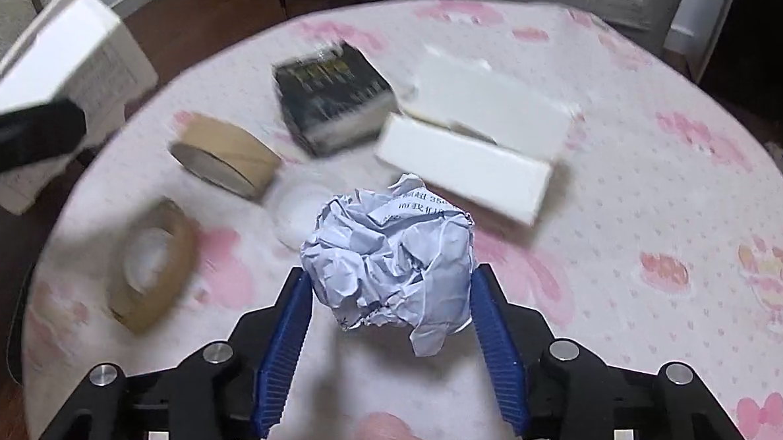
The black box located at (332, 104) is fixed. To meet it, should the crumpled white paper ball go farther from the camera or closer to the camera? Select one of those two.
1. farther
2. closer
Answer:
1
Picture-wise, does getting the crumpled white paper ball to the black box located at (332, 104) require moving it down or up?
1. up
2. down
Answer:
1
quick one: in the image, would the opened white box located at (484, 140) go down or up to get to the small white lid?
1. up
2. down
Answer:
2
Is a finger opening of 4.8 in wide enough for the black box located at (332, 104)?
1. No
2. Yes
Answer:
2
